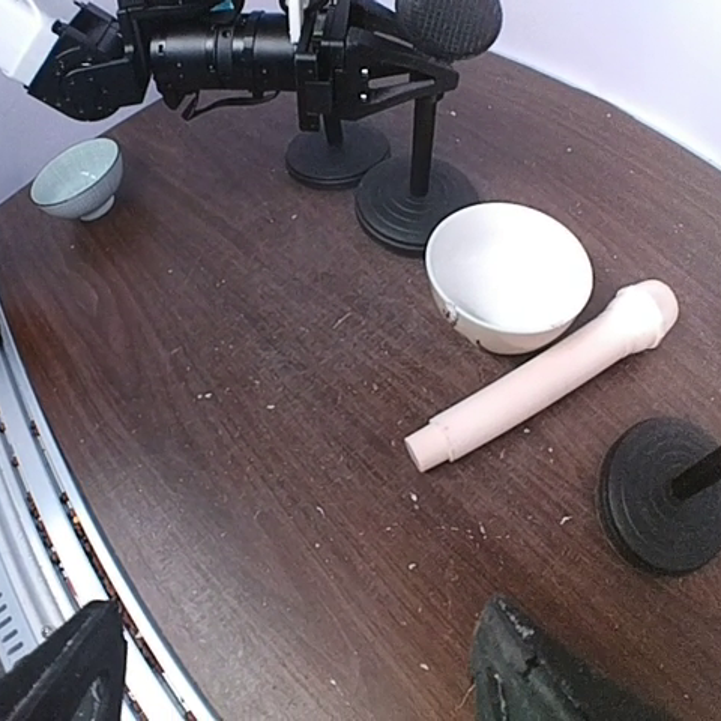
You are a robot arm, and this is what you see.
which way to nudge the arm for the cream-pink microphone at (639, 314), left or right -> Right.
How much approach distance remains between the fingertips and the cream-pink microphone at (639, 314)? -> Around 222 mm.
